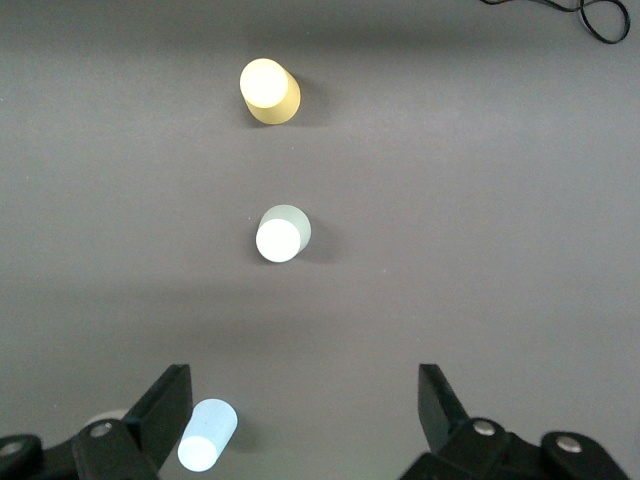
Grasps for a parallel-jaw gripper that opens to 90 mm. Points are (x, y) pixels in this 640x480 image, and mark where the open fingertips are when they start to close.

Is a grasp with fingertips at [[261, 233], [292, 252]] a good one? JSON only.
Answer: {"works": false, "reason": "too_narrow"}

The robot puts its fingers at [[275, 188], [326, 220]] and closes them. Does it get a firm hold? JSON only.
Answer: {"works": false, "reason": "misses"}

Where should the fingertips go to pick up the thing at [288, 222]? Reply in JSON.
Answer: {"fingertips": [[260, 216], [307, 250]]}

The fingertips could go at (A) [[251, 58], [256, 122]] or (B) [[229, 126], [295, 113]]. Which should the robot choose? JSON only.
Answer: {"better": "A", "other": "slips"}

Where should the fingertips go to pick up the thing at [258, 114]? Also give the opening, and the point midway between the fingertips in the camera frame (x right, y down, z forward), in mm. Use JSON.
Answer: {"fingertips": [[245, 113], [295, 73]], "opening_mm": 80, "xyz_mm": [-66, -186, 485]}

